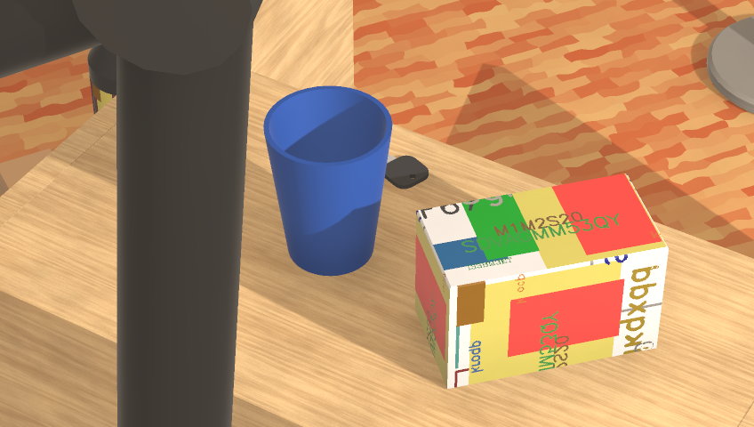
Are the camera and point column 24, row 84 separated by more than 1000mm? yes
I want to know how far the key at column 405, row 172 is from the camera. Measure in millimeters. 1214mm
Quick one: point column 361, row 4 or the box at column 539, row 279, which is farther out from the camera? point column 361, row 4
